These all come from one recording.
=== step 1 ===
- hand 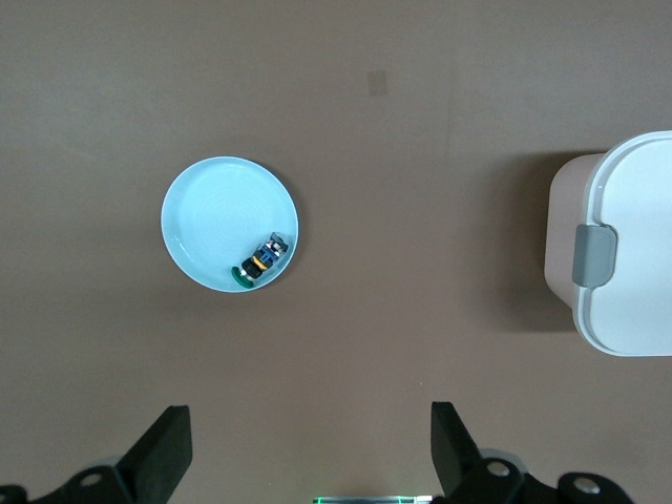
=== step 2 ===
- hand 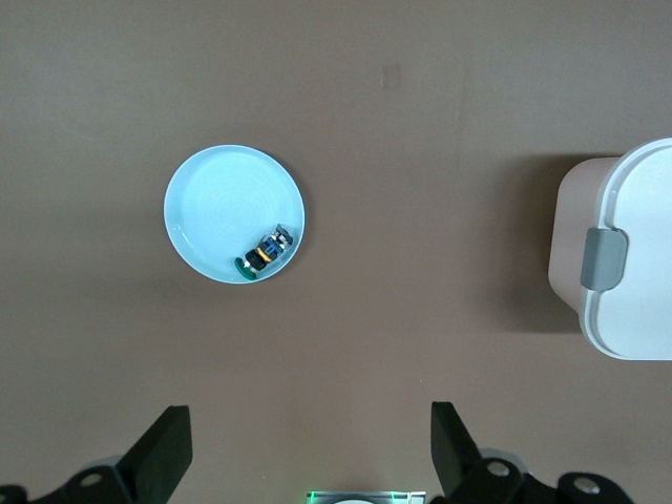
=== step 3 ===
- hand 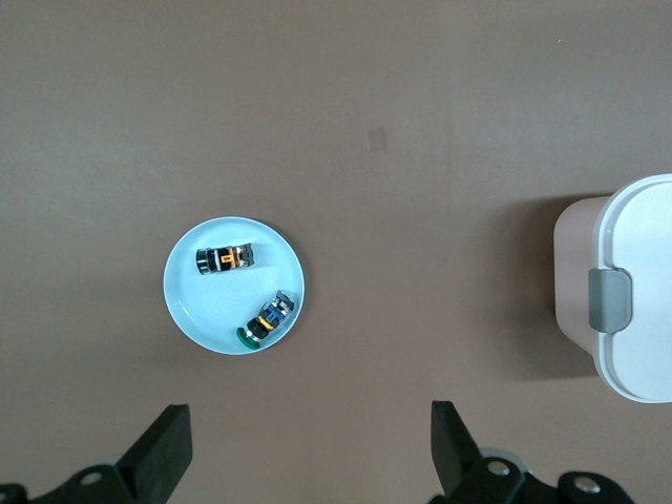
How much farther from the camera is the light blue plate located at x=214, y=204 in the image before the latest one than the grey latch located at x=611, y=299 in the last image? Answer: 0.149 m
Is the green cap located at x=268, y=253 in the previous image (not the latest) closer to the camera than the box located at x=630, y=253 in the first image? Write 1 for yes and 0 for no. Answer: 0
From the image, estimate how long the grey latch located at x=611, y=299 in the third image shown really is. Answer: 0.066 m
